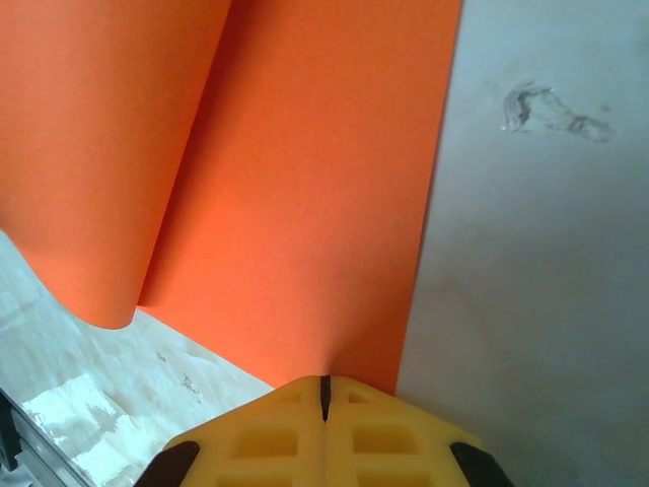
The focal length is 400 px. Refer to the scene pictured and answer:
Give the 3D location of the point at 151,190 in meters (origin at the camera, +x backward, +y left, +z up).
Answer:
(-0.093, 0.040, 0.013)

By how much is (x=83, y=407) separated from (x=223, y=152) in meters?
0.179

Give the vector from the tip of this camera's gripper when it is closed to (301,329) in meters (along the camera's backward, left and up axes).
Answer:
(0.000, 0.006, 0.016)

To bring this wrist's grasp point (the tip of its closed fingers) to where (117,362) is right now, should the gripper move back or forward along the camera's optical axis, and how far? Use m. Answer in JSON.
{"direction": "forward", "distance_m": 0.067}

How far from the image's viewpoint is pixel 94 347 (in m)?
0.169

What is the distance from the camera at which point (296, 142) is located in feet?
0.258

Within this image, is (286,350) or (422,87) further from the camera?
(286,350)

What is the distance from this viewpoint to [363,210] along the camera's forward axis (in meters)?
0.075

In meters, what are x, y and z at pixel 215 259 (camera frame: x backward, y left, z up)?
(-0.103, 0.028, -0.003)

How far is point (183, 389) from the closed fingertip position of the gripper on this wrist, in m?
0.066

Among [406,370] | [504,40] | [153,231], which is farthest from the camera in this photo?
[153,231]

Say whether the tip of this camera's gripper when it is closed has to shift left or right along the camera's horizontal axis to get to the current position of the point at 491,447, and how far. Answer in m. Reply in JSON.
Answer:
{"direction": "right", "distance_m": 0.031}

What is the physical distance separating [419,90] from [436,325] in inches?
1.62

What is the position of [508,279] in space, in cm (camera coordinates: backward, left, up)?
(-6.4, -3.0, -0.5)

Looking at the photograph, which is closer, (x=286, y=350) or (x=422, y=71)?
(x=422, y=71)

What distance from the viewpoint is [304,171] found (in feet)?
0.262

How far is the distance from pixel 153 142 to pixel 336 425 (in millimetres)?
67

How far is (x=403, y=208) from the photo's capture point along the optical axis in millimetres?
71

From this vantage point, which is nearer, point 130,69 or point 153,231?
point 130,69

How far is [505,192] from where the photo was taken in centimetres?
6.1

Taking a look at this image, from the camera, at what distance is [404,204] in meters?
0.070

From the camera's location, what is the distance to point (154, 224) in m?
0.103

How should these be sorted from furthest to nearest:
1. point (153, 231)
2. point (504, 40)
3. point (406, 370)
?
point (153, 231)
point (406, 370)
point (504, 40)

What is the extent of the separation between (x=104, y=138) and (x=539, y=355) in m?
0.089

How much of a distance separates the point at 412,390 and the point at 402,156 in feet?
0.153

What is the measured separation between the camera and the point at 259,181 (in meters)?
0.087
